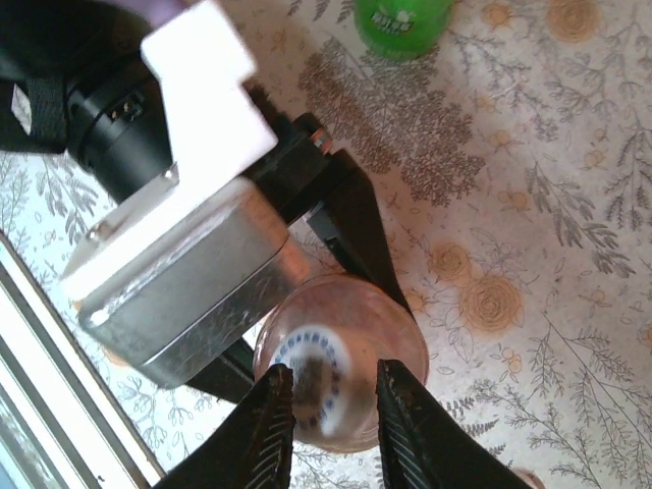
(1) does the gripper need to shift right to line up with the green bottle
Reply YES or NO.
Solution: YES.
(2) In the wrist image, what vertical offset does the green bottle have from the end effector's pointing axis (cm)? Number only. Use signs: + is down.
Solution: -8.3
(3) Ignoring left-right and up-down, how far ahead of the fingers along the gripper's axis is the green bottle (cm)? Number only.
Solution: 21.6
